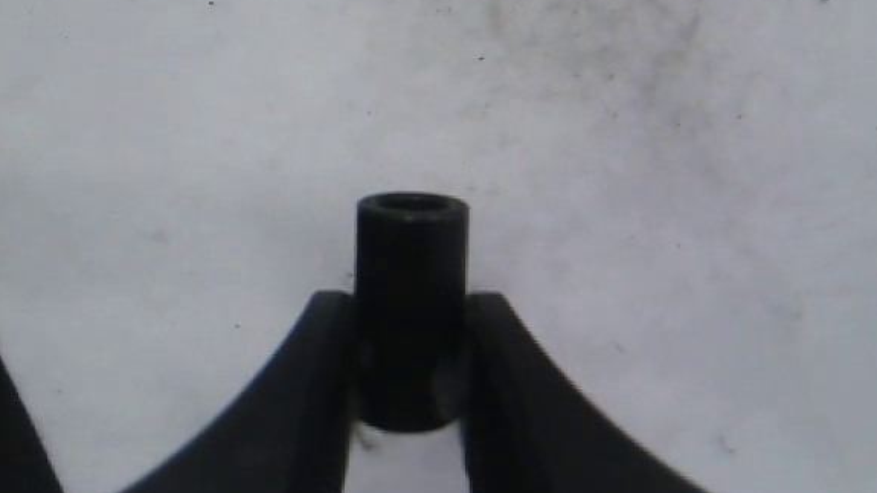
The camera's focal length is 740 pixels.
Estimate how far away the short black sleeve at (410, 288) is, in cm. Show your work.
Actual span ≈ 3.7 cm
Opposite edges: (408, 432), (412, 193)
Span in the image = sqrt((412 - 408)^2 + (432 - 193)^2) = 239 px
Distance from the camera = focal length * actual span / span in the image = 740 * 3.7 / 239 = 11.5 cm
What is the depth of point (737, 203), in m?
0.33
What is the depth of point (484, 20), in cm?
30.7
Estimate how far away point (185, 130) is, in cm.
29.0
